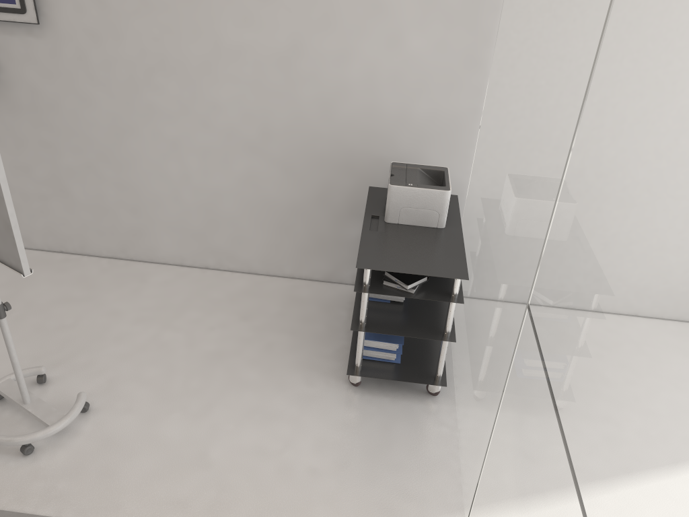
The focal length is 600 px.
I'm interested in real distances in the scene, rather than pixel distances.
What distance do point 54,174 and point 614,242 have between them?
3884 millimetres

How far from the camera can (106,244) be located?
174 inches

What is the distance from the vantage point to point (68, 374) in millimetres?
3426

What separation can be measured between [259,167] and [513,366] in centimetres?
237

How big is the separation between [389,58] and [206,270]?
202 cm

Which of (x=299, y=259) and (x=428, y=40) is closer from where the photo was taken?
(x=428, y=40)

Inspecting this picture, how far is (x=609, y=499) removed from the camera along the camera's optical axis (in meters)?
1.24

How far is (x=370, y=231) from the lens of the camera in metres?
3.33

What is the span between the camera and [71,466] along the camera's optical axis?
2899 millimetres

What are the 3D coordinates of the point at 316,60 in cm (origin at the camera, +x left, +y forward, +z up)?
(17, 357, 118)

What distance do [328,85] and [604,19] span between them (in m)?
2.23

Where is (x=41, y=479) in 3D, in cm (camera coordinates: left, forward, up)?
(144, 283, -105)

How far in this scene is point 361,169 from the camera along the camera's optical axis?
3.91 metres

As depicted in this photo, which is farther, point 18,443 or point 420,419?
point 420,419

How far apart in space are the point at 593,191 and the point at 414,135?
2.30 m

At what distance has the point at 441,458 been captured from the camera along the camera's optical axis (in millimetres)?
3080

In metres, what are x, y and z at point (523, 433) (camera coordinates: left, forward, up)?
(-0.59, 1.96, -0.57)

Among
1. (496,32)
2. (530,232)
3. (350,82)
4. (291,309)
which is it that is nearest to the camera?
(530,232)

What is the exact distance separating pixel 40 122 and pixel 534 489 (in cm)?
375

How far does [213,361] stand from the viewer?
11.8 feet

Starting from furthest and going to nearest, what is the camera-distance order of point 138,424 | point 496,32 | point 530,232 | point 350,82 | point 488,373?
point 350,82 > point 496,32 > point 138,424 > point 488,373 > point 530,232

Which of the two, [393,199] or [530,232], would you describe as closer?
[530,232]

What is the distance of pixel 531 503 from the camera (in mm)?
1781
